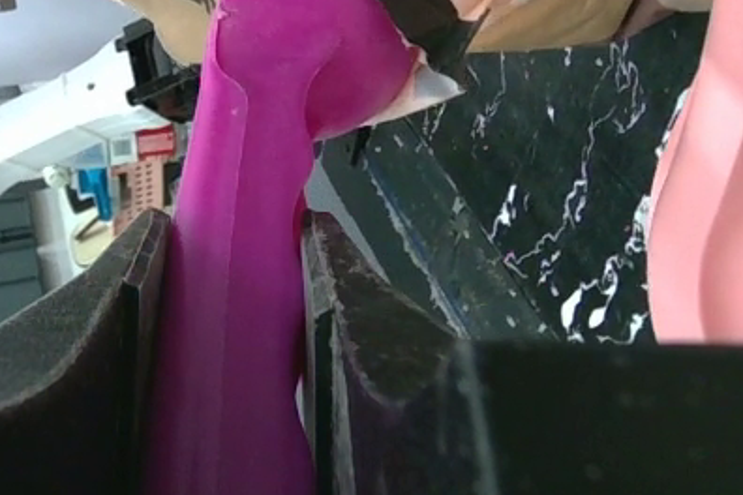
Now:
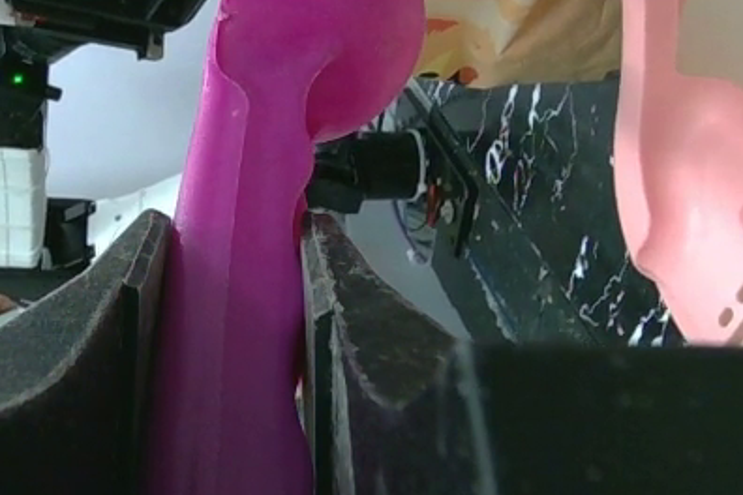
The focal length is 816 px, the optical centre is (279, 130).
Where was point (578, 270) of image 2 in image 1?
[504, 217]
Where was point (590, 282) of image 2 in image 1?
[517, 231]
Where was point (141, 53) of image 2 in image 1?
out of view
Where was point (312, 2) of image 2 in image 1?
moved
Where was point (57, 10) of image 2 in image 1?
out of view
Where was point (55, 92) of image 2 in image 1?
out of view
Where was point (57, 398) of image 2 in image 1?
on the gripper
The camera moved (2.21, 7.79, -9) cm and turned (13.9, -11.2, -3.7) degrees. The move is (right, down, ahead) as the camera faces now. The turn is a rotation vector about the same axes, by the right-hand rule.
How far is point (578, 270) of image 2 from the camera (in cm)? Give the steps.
Same point in image 1: (504, 217)
Lens distortion: small
Without the rotation = (504, 217) rotated by (-13.9, 11.2, 3.7) degrees = (696, 466)
Shift in y = 466 - 270 = 196 px
Pixels from centre = 466 - 130 = 336 px
Depth = (focal length · move down - pixels from centre · move ahead) / shift = (816 · 7.79 - 336 · (-9)) / 196 = (6356.64 - (-3024)) / 196 = 9380.64 / 196 = 47.9 cm
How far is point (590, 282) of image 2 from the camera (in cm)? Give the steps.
Same point in image 1: (517, 231)
Lens distortion: small
Without the rotation = (517, 231) rotated by (-13.9, 11.2, 3.7) degrees = (712, 485)
Shift in y = 485 - 282 = 203 px
Pixels from centre = 485 - 130 = 355 px
Depth = (focal length · move down - pixels from centre · move ahead) / shift = (816 · 7.79 - 355 · (-9)) / 203 = (6356.64 - (-3195)) / 203 = 9551.64 / 203 = 47.1 cm
